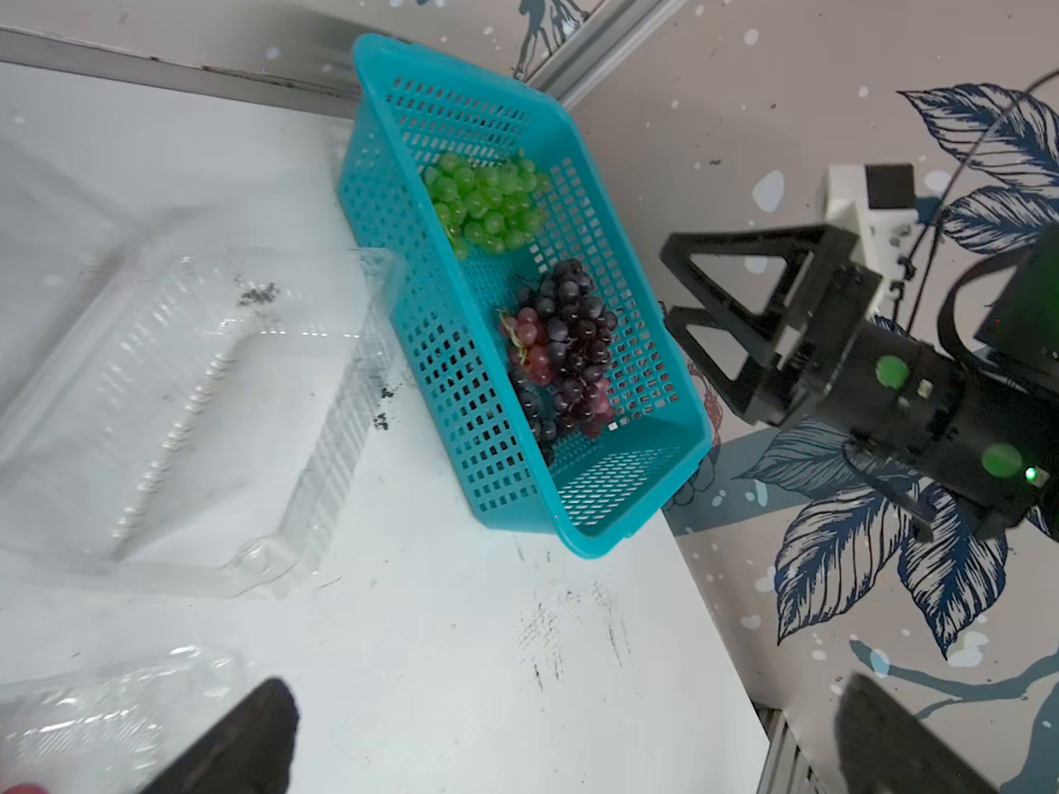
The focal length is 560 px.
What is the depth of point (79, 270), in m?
0.285
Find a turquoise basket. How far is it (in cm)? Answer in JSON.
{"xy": [437, 104], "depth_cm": 43.6}
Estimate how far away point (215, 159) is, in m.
0.365
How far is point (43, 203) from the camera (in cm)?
28.4
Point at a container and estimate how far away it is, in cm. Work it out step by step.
Position in the image: (168, 461)
Edges: (155, 590), (197, 228)
Size in the image = √((197 - 155)² + (590 - 228)²) = 364 px
True size ≈ 19.8 cm
Depth = focal length × true size / size in the image = 560 × 19.8 / 364 = 30.5 cm
